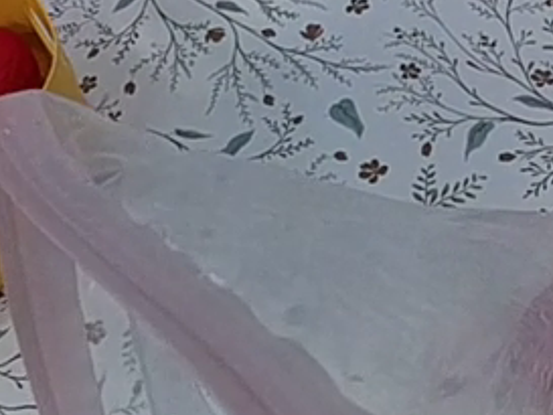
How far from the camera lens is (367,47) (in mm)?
471

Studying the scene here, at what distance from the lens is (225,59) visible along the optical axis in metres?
0.49

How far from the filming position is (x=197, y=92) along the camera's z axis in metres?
0.49

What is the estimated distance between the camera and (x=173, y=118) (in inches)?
18.88

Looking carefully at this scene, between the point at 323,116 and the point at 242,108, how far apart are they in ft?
0.19

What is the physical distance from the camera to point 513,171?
404mm

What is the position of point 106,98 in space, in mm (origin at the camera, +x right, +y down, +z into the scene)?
(-128, -81, 503)

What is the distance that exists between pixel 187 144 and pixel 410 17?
7.14 inches

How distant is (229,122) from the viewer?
1.532ft

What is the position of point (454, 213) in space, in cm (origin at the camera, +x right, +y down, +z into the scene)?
(10.4, 0.4, 39.4)

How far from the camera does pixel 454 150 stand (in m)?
0.42

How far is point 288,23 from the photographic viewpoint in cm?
49.8

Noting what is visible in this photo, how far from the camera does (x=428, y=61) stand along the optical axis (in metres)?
0.46

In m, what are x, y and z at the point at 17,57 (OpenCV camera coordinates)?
(-0.189, -0.106, 0.469)
